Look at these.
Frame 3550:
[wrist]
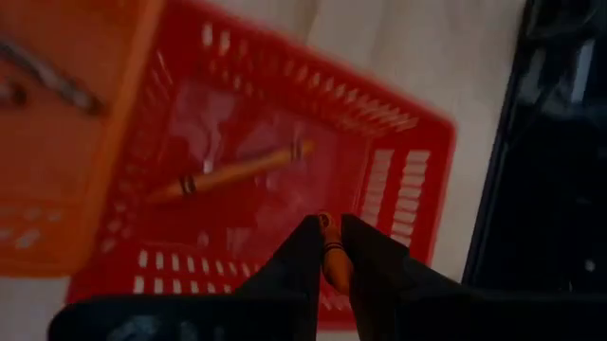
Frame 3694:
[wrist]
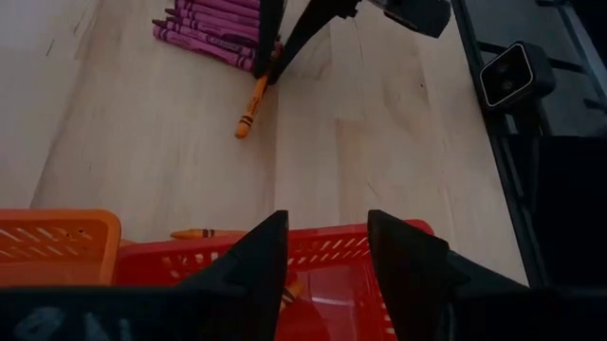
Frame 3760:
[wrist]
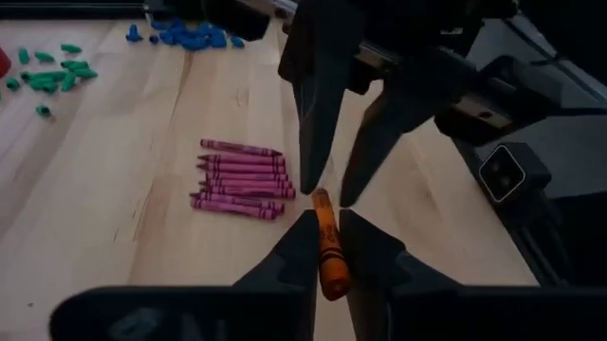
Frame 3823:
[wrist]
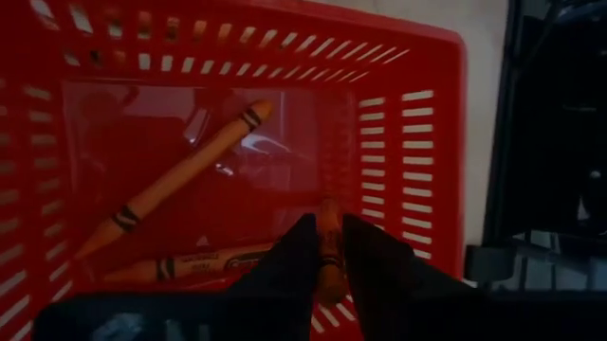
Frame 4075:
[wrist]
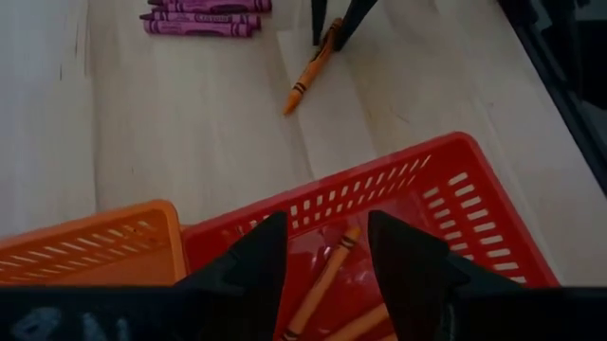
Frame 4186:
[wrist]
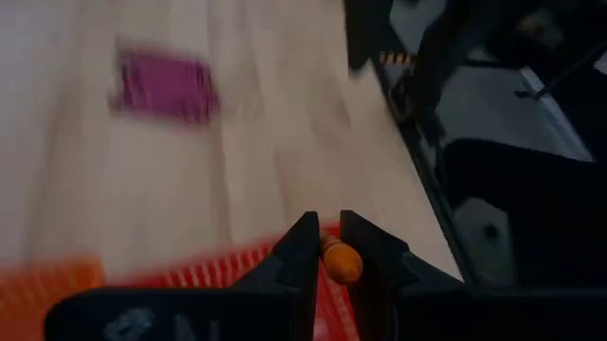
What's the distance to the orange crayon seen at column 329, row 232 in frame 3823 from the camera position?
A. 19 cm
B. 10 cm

B

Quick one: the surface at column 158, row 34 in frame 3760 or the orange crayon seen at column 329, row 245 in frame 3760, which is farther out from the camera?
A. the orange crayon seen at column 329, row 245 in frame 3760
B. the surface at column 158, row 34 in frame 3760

B

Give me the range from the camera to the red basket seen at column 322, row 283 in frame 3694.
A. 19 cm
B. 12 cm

A

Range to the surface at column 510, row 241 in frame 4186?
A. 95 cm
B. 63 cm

B

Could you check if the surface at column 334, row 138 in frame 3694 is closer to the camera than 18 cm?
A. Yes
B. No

B

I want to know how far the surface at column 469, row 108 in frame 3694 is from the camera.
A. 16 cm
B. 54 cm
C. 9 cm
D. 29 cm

D

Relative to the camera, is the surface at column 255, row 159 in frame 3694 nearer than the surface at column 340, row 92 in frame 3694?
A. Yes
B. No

A

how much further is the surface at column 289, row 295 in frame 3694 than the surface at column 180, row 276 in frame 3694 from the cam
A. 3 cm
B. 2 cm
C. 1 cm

A

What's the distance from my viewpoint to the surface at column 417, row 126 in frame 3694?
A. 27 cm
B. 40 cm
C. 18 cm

A

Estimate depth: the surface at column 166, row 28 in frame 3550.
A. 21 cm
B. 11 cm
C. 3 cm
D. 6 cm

B

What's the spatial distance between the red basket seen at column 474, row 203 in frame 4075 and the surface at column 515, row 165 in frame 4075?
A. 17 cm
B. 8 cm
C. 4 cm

B

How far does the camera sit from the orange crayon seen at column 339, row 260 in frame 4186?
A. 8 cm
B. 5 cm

A

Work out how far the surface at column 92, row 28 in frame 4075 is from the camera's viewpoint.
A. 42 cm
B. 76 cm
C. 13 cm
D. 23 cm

D

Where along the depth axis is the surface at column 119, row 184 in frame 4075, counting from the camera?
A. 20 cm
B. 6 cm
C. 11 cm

A

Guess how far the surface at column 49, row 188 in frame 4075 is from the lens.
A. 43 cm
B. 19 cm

B

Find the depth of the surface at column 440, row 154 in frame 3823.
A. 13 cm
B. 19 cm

A

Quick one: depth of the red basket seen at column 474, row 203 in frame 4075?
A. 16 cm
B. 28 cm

A

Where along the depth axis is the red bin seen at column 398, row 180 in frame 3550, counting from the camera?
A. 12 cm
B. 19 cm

B

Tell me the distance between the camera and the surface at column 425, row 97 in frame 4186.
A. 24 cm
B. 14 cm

B

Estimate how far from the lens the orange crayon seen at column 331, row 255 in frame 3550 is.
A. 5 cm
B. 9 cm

B

